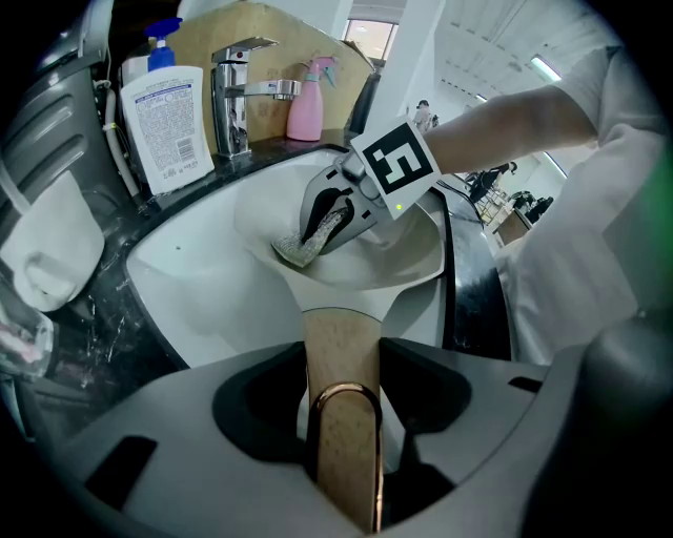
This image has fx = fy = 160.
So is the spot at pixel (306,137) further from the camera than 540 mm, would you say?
No.
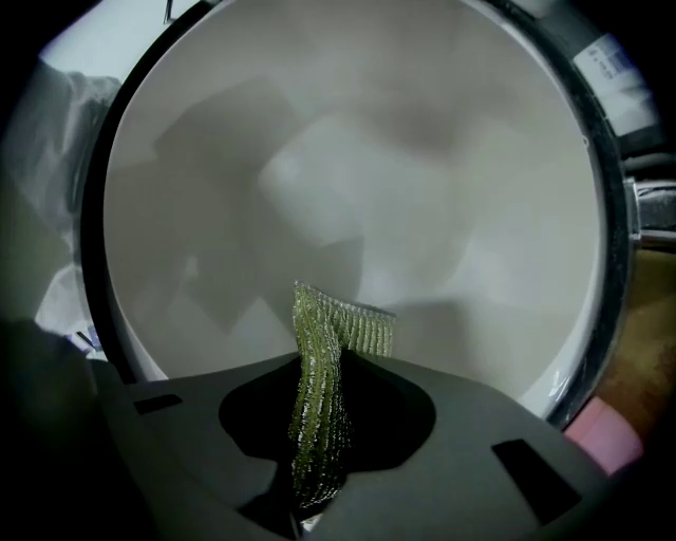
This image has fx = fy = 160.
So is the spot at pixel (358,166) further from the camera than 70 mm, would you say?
Yes.
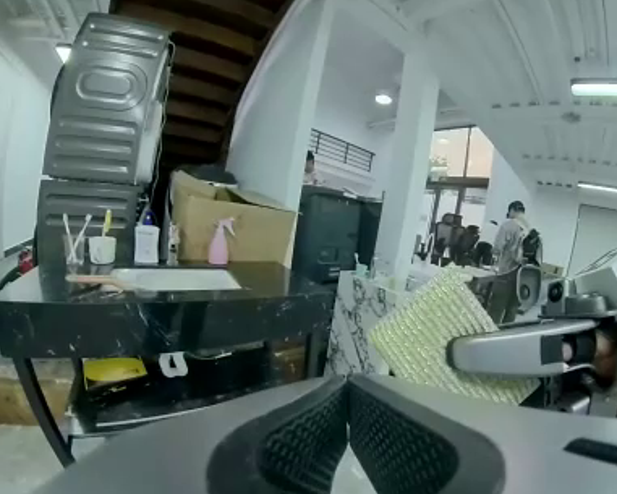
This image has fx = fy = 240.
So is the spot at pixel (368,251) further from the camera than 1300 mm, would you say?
Yes.
